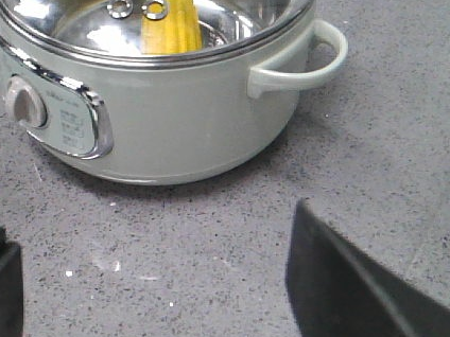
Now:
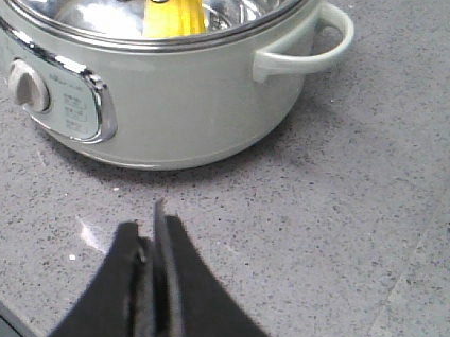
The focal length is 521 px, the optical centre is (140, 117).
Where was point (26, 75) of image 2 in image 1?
[23, 92]
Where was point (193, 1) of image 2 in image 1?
[189, 18]
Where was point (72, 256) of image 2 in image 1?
[69, 273]
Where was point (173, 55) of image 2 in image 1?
[169, 72]
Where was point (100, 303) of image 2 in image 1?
on the gripper
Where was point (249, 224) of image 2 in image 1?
[246, 239]
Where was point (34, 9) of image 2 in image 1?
[31, 26]
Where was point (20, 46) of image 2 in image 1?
[17, 62]
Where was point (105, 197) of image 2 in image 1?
[102, 213]
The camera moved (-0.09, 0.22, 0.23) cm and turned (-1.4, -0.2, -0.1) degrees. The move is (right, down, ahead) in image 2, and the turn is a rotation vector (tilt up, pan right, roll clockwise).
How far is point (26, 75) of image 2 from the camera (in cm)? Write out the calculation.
Match in image 1: (23, 92)
Lens distortion: small
With the camera's turn undone = (23, 92) rotated by (1.4, 0.2, 0.1) degrees = (25, 79)
Parallax in y = 79 - 75 = 4 px, too small to triangulate
Estimated depth: about 34.6 cm
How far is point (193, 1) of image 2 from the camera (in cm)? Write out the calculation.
Match in image 1: (189, 18)
Lens distortion: small
With the camera's turn undone = (189, 18) rotated by (1.4, 0.2, 0.1) degrees = (191, 5)
Parallax in y = 5 - 1 = 4 px, too small to triangulate
Estimated depth: about 40.3 cm
